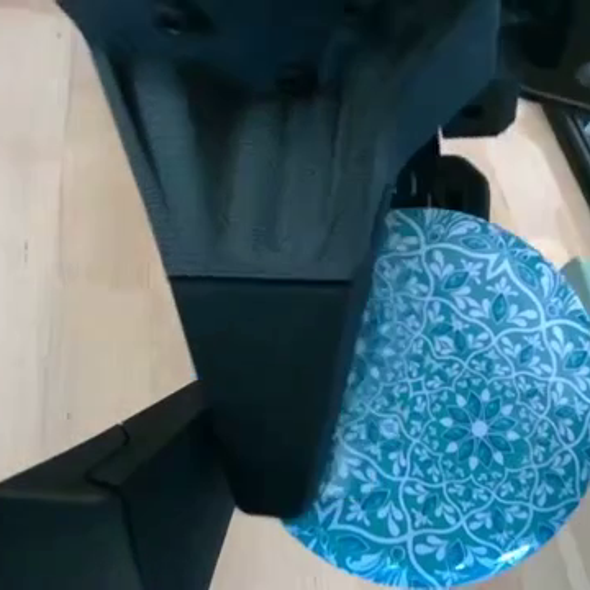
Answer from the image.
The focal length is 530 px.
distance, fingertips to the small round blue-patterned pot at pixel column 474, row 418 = 3 cm
